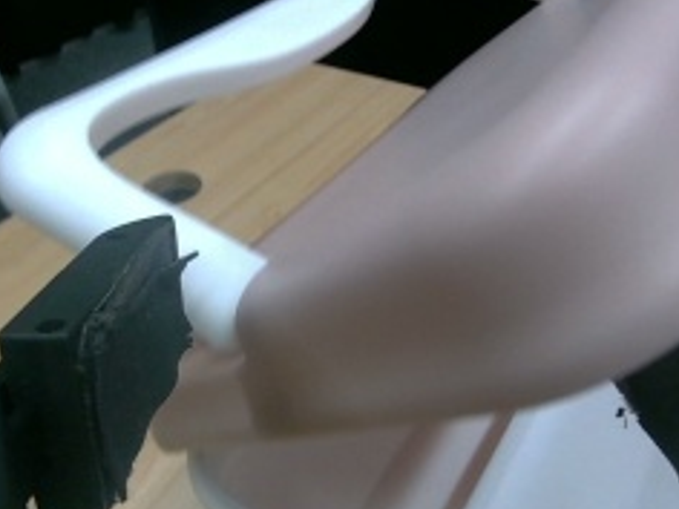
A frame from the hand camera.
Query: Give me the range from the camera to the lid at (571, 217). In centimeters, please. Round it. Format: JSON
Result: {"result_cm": 7}
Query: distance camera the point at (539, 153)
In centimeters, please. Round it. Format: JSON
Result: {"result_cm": 7}
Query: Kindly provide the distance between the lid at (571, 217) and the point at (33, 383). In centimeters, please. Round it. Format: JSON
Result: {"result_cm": 6}
